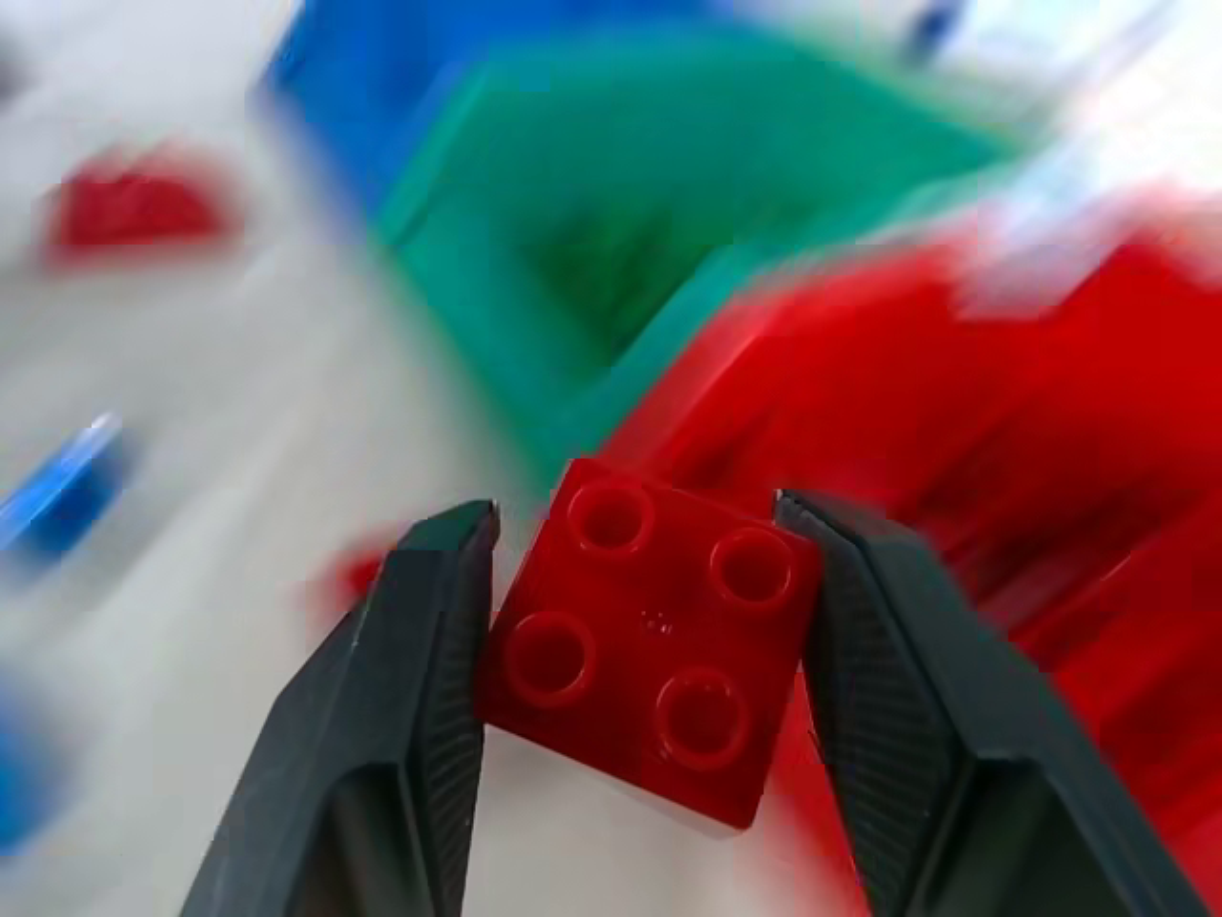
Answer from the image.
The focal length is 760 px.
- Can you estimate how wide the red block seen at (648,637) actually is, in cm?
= 3.2
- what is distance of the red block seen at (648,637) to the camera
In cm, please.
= 8.0
